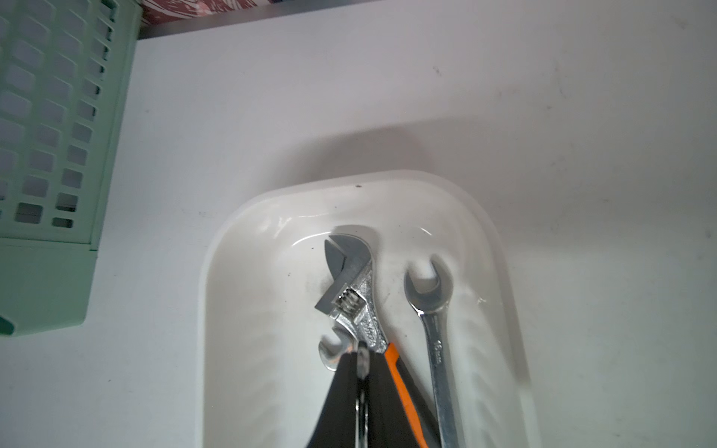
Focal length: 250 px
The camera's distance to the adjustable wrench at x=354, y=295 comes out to 18 cm.
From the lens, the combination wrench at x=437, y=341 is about 17 cm away.
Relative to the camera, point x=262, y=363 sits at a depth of 18 cm.
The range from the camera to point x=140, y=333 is 21 cm.
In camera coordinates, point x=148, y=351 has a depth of 21 cm.
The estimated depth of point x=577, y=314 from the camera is 16 cm.
